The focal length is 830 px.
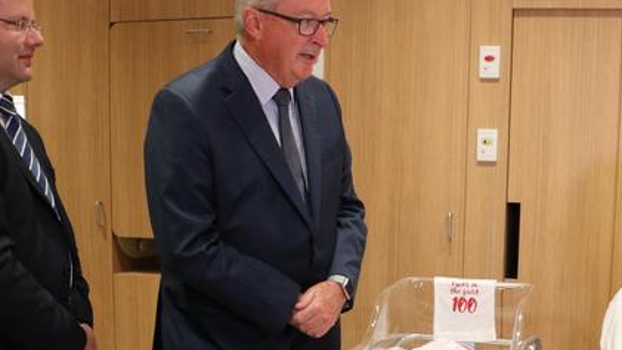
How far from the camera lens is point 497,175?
3309 millimetres

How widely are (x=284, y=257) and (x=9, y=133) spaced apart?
717 millimetres

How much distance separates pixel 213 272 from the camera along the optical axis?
6.09ft

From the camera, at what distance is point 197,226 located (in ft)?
6.14

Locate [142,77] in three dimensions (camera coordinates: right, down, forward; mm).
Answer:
(-741, -429, 3773)

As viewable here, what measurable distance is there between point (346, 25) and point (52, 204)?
5.82 ft

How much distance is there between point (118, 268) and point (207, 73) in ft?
6.97

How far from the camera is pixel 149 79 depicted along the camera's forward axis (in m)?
3.76

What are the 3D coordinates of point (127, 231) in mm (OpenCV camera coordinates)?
(-823, 255, 3822)

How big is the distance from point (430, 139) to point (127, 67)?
1401mm

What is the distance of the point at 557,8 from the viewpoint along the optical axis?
10.6 feet

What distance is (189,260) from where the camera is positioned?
1866 millimetres

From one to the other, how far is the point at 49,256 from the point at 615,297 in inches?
79.0

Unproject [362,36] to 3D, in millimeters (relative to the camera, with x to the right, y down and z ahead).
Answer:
(215, -573, 3460)

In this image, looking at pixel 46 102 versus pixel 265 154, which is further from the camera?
pixel 46 102

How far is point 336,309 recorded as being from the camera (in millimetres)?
1995

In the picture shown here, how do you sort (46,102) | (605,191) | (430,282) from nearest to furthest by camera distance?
1. (430,282)
2. (605,191)
3. (46,102)

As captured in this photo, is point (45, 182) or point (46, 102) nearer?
point (45, 182)

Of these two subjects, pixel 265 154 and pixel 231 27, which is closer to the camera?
pixel 265 154

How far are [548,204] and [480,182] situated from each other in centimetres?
29

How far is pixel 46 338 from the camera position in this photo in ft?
6.25

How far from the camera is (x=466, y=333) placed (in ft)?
7.31

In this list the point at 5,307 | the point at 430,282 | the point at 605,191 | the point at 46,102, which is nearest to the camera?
the point at 5,307
